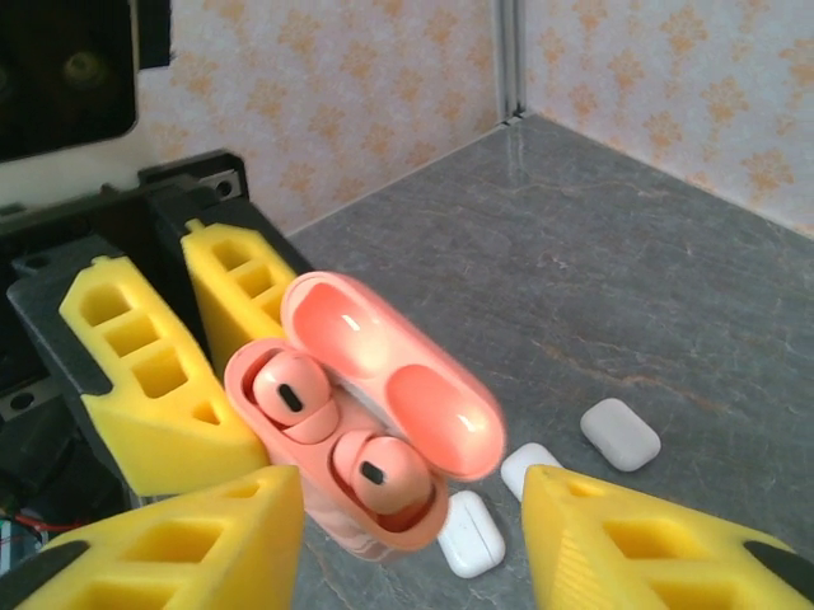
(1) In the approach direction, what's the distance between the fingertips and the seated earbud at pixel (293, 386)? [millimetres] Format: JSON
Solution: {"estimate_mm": 16}
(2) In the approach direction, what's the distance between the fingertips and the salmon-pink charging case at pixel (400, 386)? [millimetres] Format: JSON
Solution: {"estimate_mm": 21}
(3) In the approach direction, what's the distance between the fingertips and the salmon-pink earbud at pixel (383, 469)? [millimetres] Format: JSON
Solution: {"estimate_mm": 7}
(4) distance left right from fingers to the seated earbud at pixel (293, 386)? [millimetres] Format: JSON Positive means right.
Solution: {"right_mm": -25}
